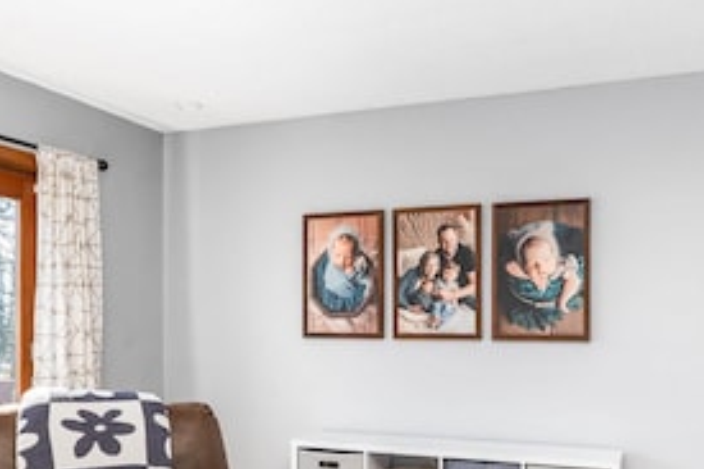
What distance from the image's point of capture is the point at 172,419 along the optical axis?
7.81 ft

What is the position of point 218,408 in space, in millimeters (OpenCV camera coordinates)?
(-755, 991, 4206)

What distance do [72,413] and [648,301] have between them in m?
2.53

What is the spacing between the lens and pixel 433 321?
149 inches

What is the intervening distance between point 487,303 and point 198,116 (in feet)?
5.91

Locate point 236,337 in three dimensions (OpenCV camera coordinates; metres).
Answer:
(-0.65, 0.58, 4.21)

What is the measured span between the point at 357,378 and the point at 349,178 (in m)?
1.04

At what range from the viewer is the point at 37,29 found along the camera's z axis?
2.98 meters

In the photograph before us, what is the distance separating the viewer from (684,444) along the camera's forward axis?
11.0ft

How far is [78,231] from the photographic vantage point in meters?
3.63

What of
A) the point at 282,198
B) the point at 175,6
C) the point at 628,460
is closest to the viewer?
the point at 175,6

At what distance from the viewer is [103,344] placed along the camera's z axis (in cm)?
384

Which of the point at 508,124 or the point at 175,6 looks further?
the point at 508,124

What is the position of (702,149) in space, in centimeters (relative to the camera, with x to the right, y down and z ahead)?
(153, -35, 349)

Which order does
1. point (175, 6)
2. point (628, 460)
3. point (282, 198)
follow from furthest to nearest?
point (282, 198) > point (628, 460) > point (175, 6)

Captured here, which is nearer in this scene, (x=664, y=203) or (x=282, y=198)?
(x=664, y=203)

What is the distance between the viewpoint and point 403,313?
3.86m

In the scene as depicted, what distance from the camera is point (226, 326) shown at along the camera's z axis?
4.24 m

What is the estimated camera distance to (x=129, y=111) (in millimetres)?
4057

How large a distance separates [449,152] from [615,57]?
0.88m

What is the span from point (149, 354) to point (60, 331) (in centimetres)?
83

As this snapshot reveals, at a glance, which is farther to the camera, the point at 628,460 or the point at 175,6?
the point at 628,460

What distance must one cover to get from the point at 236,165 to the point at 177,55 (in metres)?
1.14
